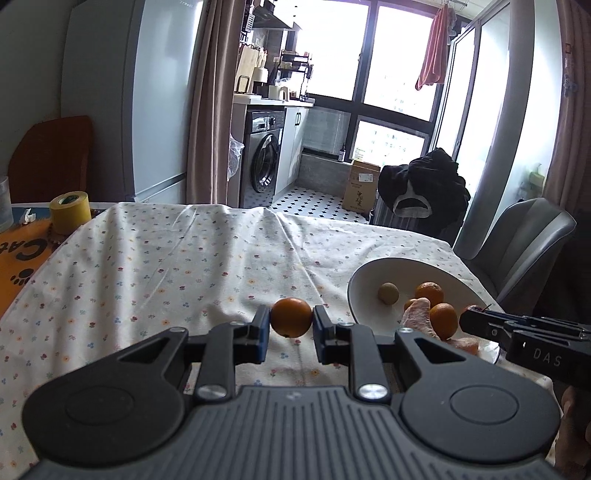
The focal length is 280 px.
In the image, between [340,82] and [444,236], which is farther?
[340,82]

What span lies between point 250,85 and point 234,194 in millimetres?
780

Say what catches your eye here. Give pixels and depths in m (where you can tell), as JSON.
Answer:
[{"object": "white bowl", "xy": [373, 273], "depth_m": 0.338}, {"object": "yellow tape roll", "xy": [70, 212], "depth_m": 0.338}, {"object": "orange mat", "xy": [22, 255]}]

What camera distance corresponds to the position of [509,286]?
2.403ft

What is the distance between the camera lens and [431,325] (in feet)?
0.819

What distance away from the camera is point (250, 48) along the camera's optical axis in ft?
4.251

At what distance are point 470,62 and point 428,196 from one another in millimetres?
1301

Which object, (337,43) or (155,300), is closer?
(155,300)

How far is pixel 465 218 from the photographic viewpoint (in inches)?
46.38

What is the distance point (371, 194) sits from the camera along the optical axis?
92.92 inches

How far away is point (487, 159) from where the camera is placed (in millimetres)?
1005

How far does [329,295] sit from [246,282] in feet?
0.338

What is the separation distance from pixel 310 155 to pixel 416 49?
5.167 feet

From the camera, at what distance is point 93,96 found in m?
0.692

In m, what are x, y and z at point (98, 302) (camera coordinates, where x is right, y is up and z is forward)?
(-0.222, -0.065, 0.251)

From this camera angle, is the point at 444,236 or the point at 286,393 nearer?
the point at 286,393

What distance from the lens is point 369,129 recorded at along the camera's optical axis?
251.6cm

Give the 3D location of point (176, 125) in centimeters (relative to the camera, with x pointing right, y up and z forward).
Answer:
(-46.0, 47.7, 94.0)
